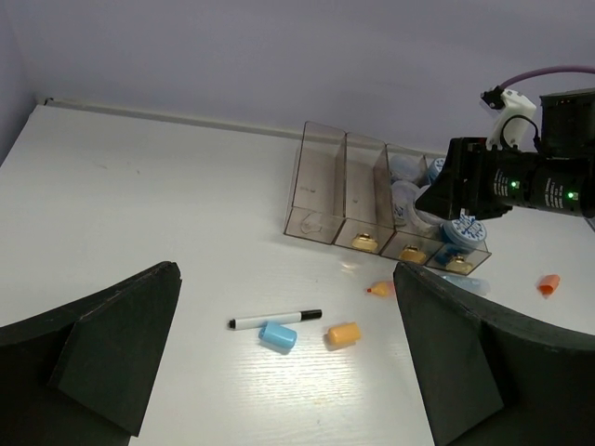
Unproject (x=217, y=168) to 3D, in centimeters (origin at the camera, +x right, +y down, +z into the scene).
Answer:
(-14.0, -10.1, 61.3)

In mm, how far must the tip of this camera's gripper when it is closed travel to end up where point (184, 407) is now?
314

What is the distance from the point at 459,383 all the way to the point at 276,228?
482mm

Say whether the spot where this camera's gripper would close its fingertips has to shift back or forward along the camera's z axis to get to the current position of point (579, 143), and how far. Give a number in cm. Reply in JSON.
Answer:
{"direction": "forward", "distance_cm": 18.0}

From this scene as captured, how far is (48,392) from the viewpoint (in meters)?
0.07

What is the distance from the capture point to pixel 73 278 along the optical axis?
1.440 feet

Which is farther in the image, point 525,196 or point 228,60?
point 228,60

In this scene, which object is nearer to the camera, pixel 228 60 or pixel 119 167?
pixel 119 167

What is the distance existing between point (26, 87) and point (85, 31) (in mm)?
149

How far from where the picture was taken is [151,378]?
0.12 metres

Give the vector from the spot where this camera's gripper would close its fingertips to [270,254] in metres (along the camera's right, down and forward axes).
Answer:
(-0.038, 0.021, 0.383)

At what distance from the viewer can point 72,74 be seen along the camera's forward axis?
61.3 centimetres

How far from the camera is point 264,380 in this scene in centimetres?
42.1

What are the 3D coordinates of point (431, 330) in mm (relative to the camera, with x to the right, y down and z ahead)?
(40, 31, 110)

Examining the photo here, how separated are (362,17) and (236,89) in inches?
9.79

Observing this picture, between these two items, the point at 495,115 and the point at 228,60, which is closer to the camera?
the point at 495,115

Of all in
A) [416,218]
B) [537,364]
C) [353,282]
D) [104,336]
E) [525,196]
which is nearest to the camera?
[537,364]

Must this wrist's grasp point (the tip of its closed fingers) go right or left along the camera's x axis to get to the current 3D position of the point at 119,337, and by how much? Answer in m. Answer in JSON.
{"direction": "left", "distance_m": 0.045}

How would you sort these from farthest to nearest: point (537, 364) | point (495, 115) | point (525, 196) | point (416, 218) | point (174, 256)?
1. point (416, 218)
2. point (174, 256)
3. point (495, 115)
4. point (525, 196)
5. point (537, 364)

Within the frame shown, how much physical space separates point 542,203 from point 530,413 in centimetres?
37.1

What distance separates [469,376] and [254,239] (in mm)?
470

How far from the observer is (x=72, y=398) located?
0.08 metres

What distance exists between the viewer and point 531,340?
6.6 centimetres

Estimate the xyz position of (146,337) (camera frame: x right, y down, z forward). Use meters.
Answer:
(-0.051, 0.036, 0.120)

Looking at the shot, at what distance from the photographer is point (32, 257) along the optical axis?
44.1 centimetres

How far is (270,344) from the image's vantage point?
0.45 m
